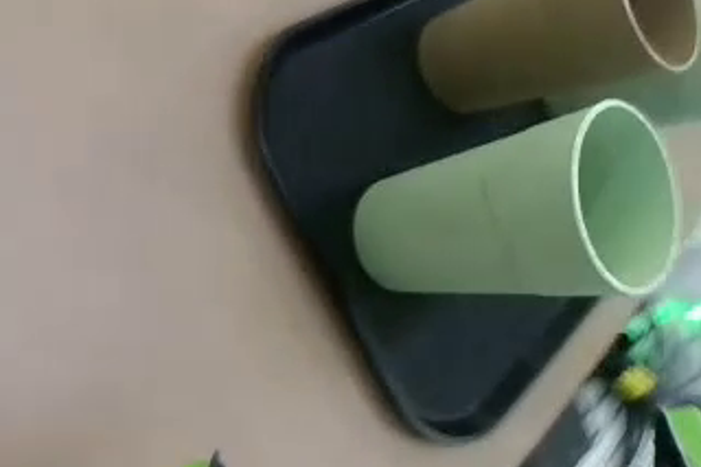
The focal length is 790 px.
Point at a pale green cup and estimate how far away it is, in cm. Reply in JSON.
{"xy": [557, 209], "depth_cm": 32.7}
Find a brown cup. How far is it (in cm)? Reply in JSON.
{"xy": [596, 16], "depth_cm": 39.1}
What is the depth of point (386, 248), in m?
0.404
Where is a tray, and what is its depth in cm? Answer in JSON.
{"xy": [349, 115], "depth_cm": 43.0}
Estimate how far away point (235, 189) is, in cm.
37.7
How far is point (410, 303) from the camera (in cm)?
44.6
